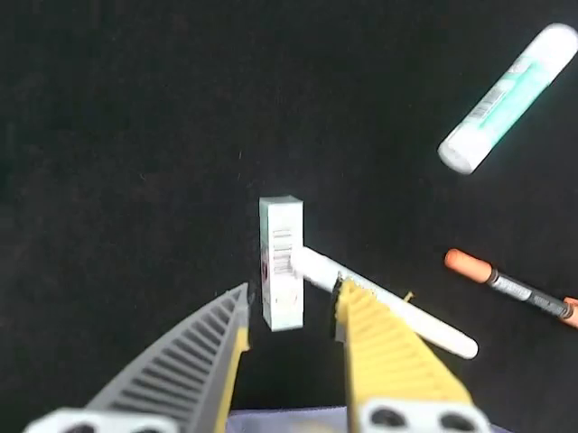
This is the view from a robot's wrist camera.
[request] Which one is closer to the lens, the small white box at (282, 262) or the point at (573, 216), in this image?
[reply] the small white box at (282, 262)
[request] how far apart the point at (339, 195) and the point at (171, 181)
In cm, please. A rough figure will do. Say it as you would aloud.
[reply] eight centimetres
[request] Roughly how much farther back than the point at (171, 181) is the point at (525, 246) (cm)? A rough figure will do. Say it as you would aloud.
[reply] eight centimetres
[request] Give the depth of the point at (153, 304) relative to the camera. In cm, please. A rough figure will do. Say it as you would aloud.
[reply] nineteen centimetres
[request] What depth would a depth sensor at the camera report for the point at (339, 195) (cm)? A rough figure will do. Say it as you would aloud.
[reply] twenty-one centimetres
